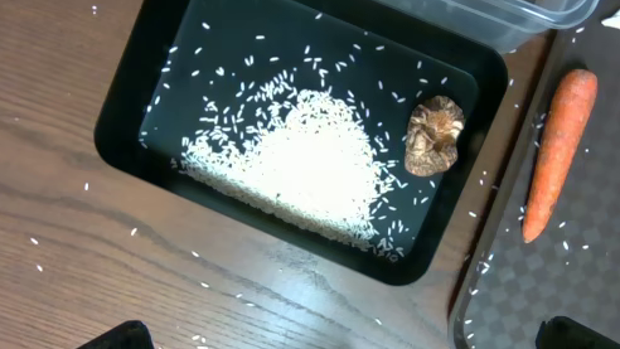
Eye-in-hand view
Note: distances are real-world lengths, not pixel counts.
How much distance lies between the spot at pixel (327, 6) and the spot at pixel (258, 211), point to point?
6.8 inches
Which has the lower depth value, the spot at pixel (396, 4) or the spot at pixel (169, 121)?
The spot at pixel (396, 4)
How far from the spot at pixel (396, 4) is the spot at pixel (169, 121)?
8.1 inches
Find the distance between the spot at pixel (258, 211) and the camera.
13.5 inches
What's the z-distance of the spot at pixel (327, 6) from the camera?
13.1 inches
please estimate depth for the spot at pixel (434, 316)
12.8 inches
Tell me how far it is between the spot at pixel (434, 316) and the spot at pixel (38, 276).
13.5 inches
